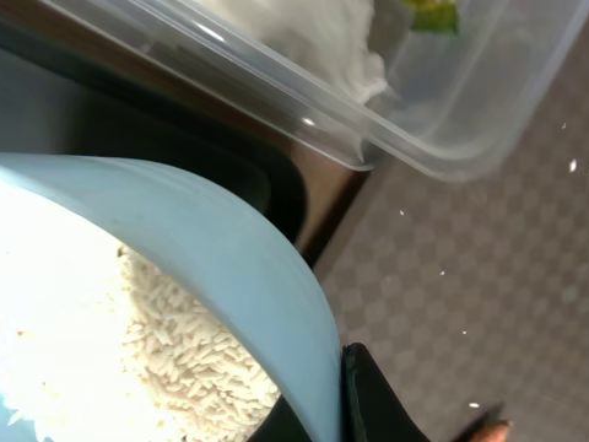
depth to the spot at pixel [584, 248]:
0.250 metres
distance between the spot at pixel [482, 163] and the spot at pixel [211, 139]:
0.124 metres
depth of the spot at pixel [211, 139]:
0.191 metres
